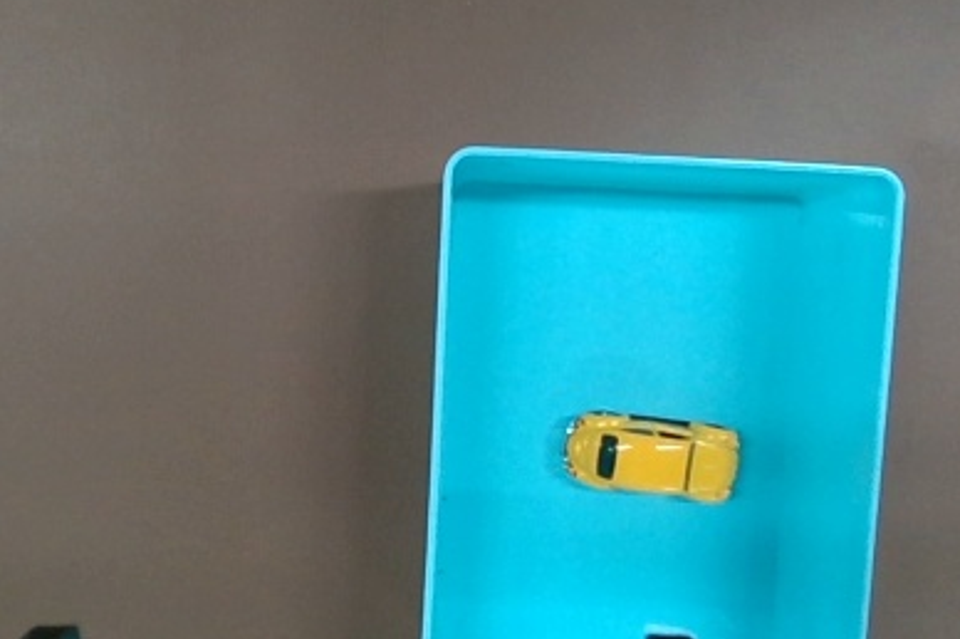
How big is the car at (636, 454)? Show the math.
True size ≈ 10.4 cm
Opposite edges: (568, 446), (737, 467)
Apparent size = sqrt((737 - 568)^2 + (467 - 446)^2) = 170 px
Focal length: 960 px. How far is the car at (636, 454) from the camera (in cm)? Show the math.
Depth = focal length * true size / apparent size = 960 * 10.4 / 170 = 58.7 cm
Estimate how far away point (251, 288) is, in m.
0.59
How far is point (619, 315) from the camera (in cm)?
60.1
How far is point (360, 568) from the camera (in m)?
0.61
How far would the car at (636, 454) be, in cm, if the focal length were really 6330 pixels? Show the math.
Depth = focal length * true size / apparent size = 6330 * 10.4 / 170 = 387.2 cm
